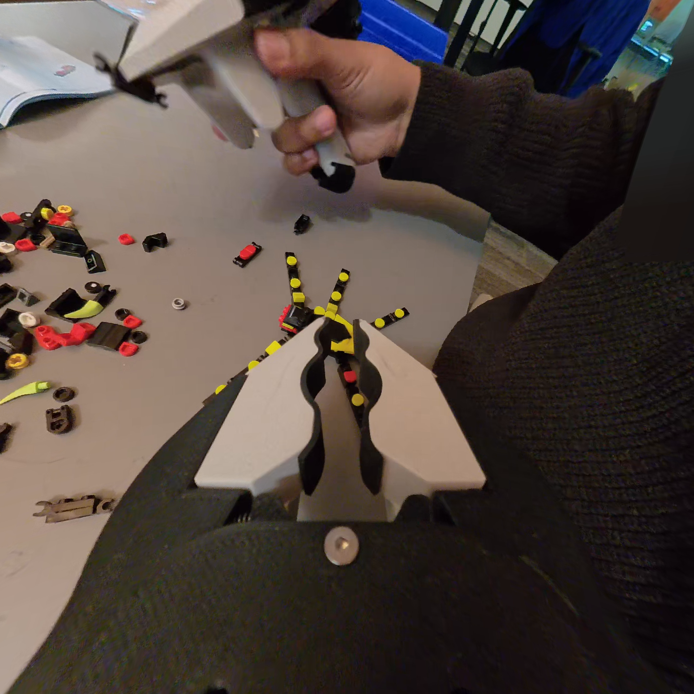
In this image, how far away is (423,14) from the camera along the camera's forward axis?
14.197 ft

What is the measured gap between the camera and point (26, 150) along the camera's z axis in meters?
0.23

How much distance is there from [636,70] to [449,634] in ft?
17.30

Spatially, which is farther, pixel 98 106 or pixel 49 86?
pixel 98 106

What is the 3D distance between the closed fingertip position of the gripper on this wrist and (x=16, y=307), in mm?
192

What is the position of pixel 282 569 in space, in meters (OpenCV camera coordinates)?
(-0.010, 0.036, 0.047)

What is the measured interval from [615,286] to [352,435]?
0.581 feet

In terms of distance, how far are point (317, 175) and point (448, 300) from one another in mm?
168

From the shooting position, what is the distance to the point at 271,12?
15.2 cm

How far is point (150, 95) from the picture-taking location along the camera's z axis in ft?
0.45

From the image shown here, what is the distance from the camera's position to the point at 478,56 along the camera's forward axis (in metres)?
1.74

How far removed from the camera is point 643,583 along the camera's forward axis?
111 millimetres

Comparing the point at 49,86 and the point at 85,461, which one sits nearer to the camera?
the point at 85,461

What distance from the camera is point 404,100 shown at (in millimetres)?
221

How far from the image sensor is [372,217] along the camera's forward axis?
0.32 m

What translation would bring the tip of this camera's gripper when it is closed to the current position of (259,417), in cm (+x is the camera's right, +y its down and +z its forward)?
(-2.4, 3.4, -7.3)

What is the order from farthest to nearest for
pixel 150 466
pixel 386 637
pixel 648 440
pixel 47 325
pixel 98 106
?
1. pixel 98 106
2. pixel 47 325
3. pixel 648 440
4. pixel 150 466
5. pixel 386 637

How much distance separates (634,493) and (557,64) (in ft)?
8.42

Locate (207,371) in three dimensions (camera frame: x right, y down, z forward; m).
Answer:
(-0.088, 0.015, 0.184)

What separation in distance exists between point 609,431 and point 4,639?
266 millimetres

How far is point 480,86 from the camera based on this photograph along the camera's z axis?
0.23m

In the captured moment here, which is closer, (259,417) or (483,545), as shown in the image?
(483,545)

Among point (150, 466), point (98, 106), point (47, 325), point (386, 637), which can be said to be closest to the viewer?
point (386, 637)

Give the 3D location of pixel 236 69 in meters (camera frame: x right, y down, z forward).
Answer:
(-0.058, -0.147, 0.154)

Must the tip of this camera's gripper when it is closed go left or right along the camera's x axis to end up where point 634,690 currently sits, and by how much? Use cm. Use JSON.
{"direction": "right", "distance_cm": 3.8}

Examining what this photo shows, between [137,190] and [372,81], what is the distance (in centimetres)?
20.1

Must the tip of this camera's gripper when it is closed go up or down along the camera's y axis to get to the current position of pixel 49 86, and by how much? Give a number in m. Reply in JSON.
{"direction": "up", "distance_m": 0.212}
